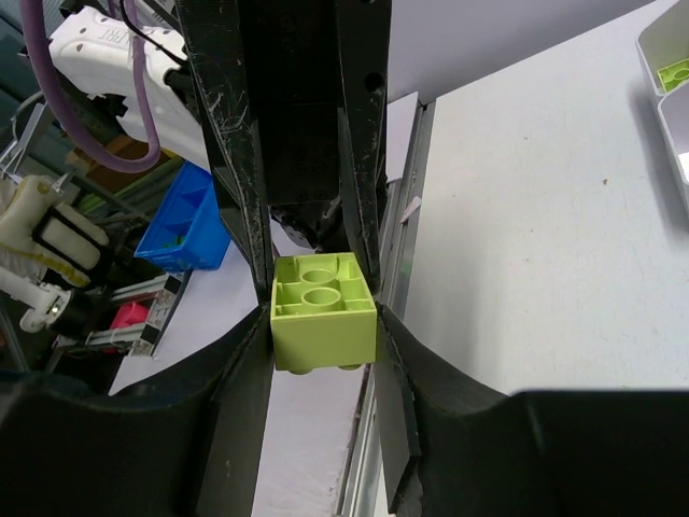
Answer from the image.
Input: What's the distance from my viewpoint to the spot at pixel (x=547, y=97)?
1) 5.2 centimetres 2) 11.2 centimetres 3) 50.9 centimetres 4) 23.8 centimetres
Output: 3
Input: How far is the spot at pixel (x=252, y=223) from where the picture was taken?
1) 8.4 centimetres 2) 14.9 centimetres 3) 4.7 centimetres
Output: 2
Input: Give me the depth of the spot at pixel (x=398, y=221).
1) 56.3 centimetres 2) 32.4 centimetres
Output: 1
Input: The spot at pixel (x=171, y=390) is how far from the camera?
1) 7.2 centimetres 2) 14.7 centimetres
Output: 1
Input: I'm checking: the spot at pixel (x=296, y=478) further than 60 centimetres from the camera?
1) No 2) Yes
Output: 1
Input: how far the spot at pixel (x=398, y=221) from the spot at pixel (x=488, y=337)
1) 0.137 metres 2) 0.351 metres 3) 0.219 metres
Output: 3
